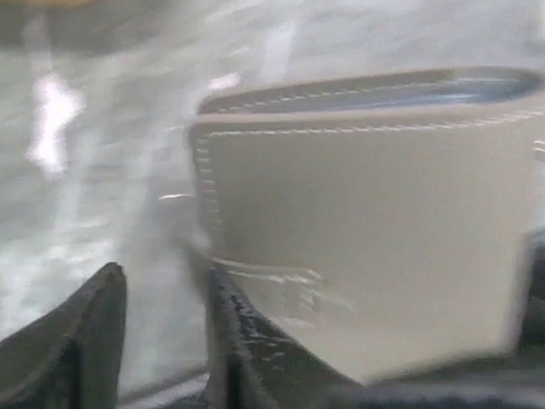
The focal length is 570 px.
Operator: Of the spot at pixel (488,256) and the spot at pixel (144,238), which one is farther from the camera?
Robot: the spot at pixel (144,238)
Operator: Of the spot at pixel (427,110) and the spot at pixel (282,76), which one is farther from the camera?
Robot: the spot at pixel (282,76)
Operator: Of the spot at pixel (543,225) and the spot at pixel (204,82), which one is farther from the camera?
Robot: the spot at pixel (543,225)
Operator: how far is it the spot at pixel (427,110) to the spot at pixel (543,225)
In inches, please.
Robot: about 16.5 inches
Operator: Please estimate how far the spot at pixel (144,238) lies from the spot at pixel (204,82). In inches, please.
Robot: about 2.9 inches
